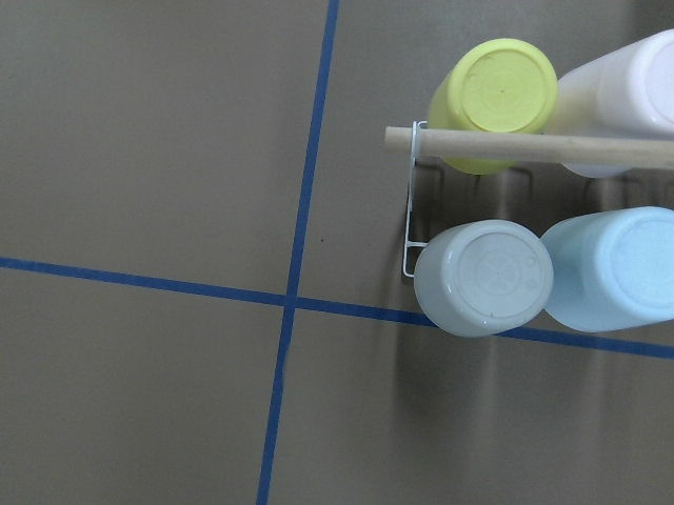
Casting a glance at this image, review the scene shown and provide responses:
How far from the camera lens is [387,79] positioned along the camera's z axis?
43.1 cm

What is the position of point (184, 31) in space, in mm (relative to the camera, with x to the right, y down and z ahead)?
(-147, -211, 466)

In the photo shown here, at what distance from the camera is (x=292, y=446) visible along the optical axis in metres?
0.417

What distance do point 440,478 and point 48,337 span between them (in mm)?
378

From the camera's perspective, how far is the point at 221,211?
445 mm

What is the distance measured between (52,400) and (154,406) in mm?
104

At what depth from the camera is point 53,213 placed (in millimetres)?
472

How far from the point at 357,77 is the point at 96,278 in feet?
1.004

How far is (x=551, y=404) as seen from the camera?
388 millimetres

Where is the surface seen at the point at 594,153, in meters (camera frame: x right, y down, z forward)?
(0.122, -0.047, 0.232)

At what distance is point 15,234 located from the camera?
0.476m

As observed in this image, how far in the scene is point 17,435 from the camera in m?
0.458

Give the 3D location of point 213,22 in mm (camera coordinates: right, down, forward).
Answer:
(-119, -217, 462)

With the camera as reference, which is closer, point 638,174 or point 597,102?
point 597,102

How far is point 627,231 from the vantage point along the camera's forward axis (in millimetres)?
242

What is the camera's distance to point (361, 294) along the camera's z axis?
0.419 meters

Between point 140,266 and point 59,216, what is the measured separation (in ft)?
0.328

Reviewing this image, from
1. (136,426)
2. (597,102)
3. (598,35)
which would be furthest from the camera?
(136,426)

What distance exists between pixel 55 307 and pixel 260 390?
0.709 feet

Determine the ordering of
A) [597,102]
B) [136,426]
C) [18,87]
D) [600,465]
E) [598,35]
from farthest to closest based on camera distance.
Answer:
1. [18,87]
2. [136,426]
3. [598,35]
4. [600,465]
5. [597,102]

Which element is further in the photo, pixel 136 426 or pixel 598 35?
pixel 136 426

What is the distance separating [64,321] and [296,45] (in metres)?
0.338

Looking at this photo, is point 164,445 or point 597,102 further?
point 164,445
